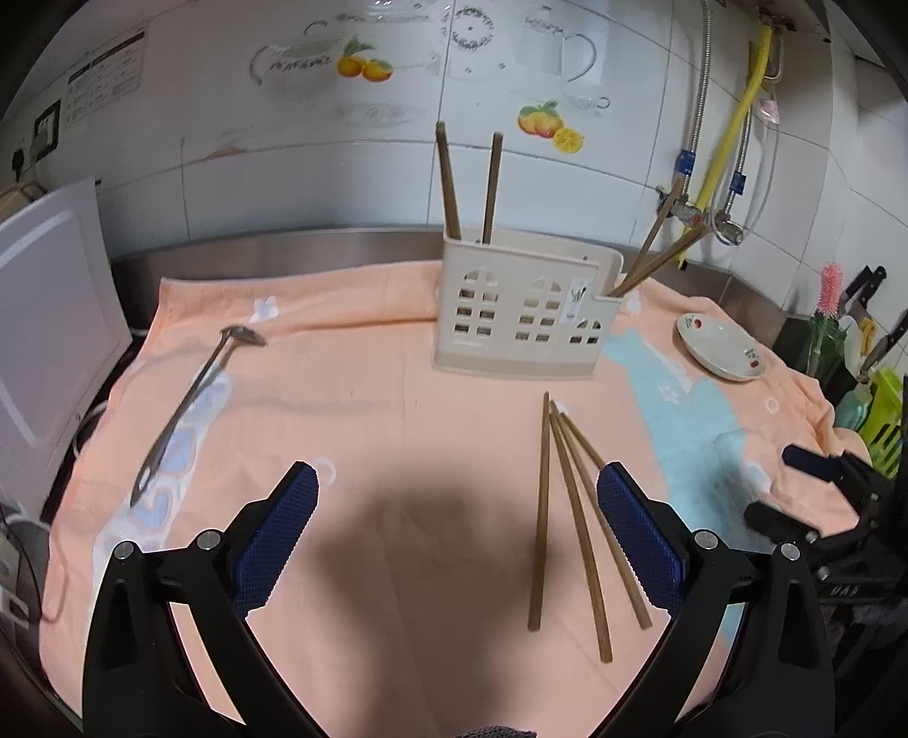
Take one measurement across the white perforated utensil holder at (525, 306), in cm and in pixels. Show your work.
True size ~ 15.5 cm
Opposite edges: (523, 376), (536, 233)
Apparent size = sqrt((536 - 523)**2 + (376 - 233)**2) = 144 px
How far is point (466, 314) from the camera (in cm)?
33.7
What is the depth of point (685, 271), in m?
0.525
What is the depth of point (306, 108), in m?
0.292
